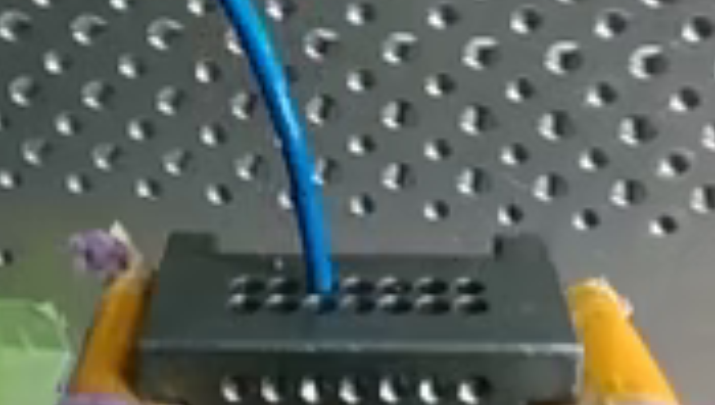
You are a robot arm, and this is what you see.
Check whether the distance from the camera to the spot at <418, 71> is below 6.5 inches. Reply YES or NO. NO
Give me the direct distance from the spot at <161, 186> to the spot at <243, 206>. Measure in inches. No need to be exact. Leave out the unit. 1
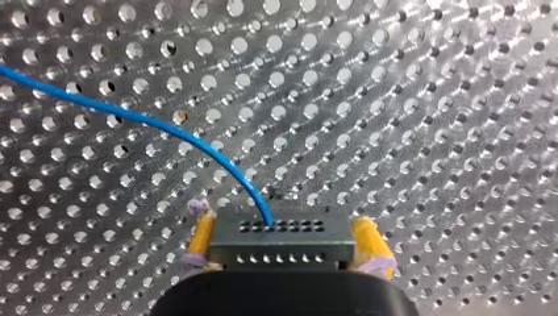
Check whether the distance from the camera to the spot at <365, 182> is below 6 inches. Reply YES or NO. NO
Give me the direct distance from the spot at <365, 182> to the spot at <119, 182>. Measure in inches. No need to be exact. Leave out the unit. 6
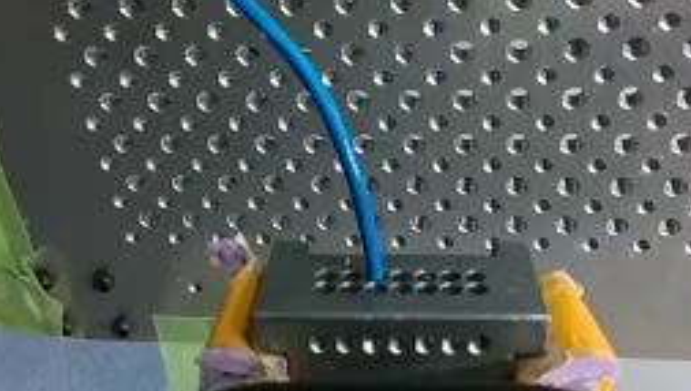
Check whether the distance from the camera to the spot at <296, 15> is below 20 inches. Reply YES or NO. YES
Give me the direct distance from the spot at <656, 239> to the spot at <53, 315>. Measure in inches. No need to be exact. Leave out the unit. 11
